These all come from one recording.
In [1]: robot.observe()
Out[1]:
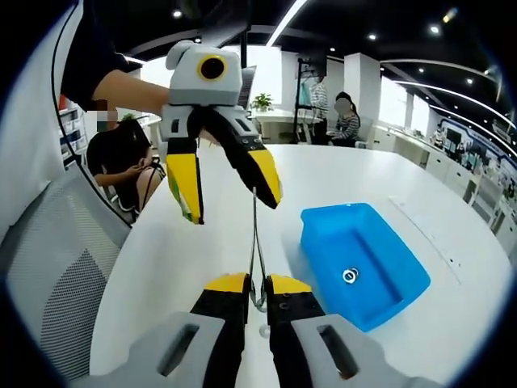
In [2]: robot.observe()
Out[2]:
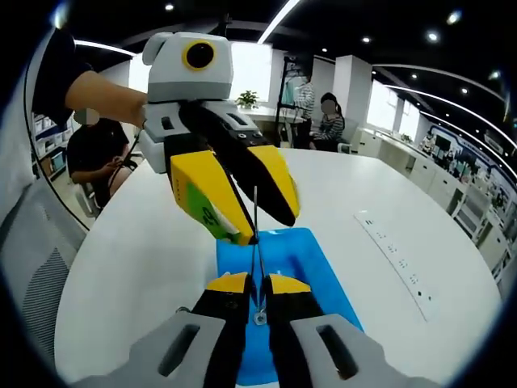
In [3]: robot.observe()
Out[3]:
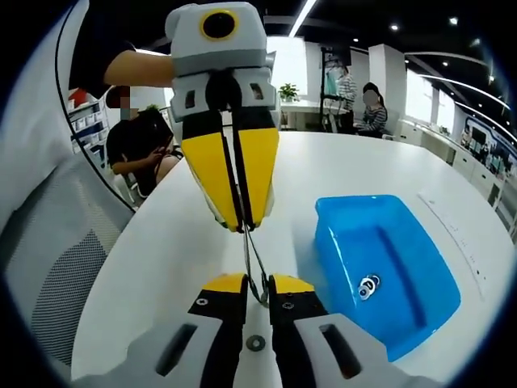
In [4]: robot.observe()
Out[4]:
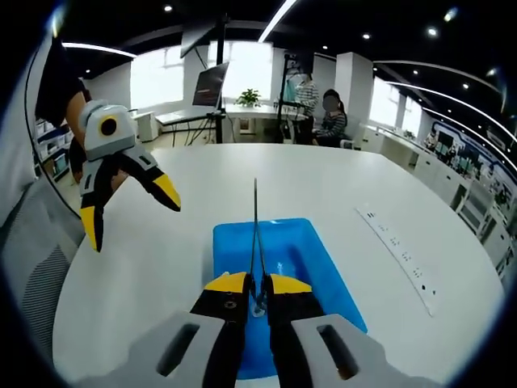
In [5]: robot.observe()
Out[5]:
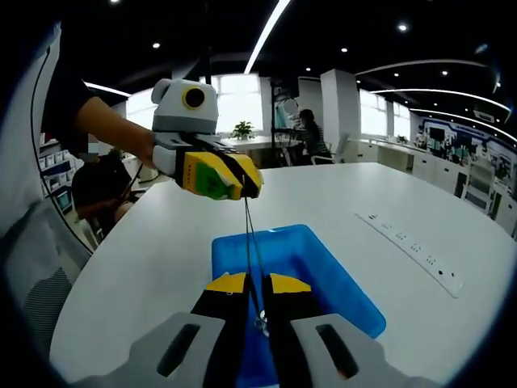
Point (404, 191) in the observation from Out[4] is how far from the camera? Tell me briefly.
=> Estimated at 17.0 inches.
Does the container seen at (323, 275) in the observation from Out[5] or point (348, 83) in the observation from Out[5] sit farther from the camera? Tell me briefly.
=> point (348, 83) in the observation from Out[5]
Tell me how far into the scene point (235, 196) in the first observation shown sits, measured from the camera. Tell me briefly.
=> About 13.4 inches.
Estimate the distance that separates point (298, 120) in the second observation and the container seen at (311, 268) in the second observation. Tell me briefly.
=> Roughly 83.9 inches in a straight line.
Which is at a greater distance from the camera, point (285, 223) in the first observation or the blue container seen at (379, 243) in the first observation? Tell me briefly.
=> point (285, 223) in the first observation
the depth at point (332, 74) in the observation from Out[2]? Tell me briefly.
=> Estimated at 133.2 inches.
